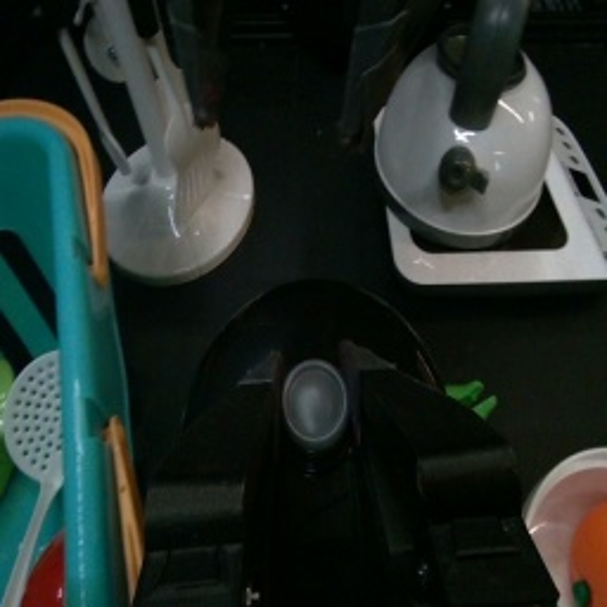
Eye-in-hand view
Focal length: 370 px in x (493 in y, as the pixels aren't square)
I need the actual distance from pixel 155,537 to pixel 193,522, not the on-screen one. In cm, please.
0.7 cm.
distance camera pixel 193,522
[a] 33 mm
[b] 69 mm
b
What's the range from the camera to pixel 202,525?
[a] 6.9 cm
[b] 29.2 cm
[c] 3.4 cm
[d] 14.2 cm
a
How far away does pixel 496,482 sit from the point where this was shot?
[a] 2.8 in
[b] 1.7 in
a
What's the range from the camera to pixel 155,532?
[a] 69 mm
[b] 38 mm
a
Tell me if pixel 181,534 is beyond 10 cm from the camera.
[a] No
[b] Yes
a
